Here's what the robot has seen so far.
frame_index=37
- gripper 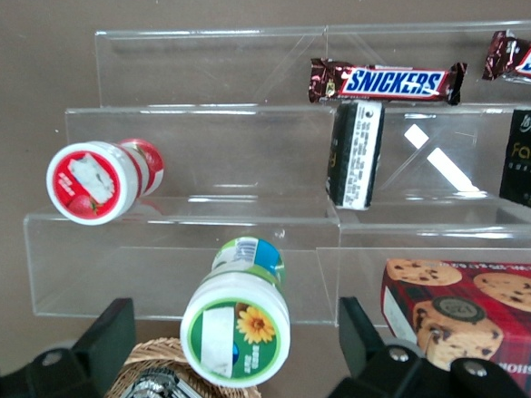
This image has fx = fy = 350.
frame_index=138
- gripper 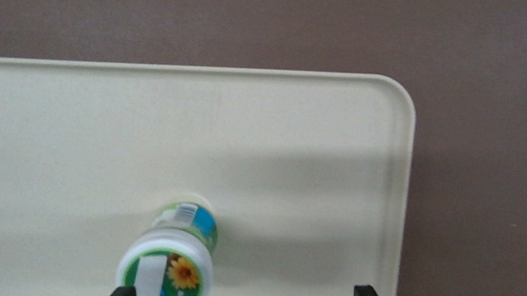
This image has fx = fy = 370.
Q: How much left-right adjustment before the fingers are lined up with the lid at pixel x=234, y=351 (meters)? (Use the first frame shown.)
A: Probably 0.003 metres left.
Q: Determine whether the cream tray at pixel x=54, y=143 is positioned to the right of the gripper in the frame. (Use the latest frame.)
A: no
